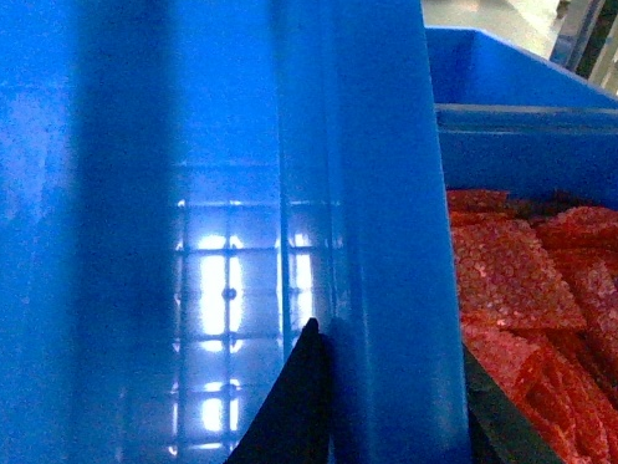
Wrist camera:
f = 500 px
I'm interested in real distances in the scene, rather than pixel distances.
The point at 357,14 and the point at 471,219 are 0.375 m apart.
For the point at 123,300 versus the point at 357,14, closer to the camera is the point at 357,14.
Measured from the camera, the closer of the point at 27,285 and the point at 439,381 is the point at 439,381.
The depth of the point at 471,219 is 0.433 m.
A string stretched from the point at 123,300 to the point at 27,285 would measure 0.038 m.
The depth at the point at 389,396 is 0.067 m.
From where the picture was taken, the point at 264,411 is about 0.075 m away.
